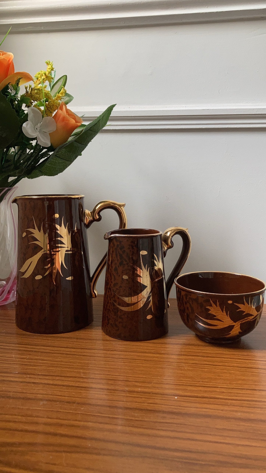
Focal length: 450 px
Q: depth from camera for the surface at (58, 129)
a. 100 cm
b. 28 cm
c. 53 cm
d. 15 cm
A: c
Q: Depth check: is the surface at (230, 50) in front of the tall brown ceramic pitcher at (56, 262) from the camera's point of view?
a. Yes
b. No
A: b
Q: Need to know the nearer one: the surface at (46, 310) or the surface at (20, 46).
a. the surface at (46, 310)
b. the surface at (20, 46)
A: a
Q: How much distance lies between the tall brown ceramic pitcher at (56, 262) and the orange rose at (63, 125), point to point?
a. 64 cm
b. 16 cm
c. 32 cm
A: b
Q: Find the distance between the surface at (20, 46) and the green leaf at (71, 148).
a. 11 cm
b. 7 cm
c. 18 cm
d. 31 cm
A: d
Q: What's the as-the-crow-flies distance from the surface at (230, 50) to the surface at (46, 310)?
a. 107 cm
b. 46 cm
c. 30 cm
d. 70 cm
A: b
Q: Compute the depth of the orange rose at (63, 125) in camera coordinates.
a. 53 cm
b. 101 cm
c. 28 cm
d. 15 cm
A: a
